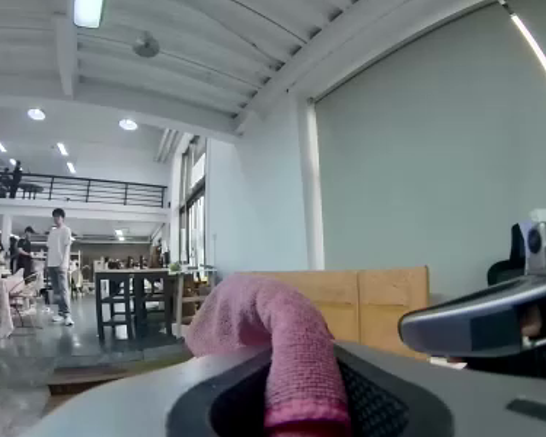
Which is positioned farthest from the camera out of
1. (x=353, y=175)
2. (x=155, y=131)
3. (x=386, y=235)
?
(x=155, y=131)

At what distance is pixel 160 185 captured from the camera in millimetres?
5573

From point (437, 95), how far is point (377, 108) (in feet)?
1.477

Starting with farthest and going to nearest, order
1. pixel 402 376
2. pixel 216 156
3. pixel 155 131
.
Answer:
pixel 155 131, pixel 216 156, pixel 402 376

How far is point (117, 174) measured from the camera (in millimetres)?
4834

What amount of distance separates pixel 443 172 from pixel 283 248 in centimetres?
136.2

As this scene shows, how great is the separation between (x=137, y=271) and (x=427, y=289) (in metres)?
2.770

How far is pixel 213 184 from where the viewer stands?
3.496 m

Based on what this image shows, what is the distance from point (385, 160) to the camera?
137.1 centimetres

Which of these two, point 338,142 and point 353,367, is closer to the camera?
point 353,367

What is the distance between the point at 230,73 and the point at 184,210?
407.0cm

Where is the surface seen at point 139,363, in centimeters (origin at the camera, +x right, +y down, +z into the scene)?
(-128.3, 131.7, 166.8)

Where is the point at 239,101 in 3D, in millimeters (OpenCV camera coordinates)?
(-431, -1432, 2524)

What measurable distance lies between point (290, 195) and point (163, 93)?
1.913 metres

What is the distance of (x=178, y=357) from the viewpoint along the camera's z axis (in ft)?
6.035

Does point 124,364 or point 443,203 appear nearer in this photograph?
point 443,203

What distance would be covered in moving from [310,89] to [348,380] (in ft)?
7.579

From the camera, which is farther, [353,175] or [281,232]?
[281,232]

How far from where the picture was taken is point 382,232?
4.410ft

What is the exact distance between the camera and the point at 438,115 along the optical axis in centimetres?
106.9

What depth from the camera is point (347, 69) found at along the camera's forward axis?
5.377ft

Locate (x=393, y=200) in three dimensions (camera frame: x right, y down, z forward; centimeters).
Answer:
(78.7, -12.6, 129.8)

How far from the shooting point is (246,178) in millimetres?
2571
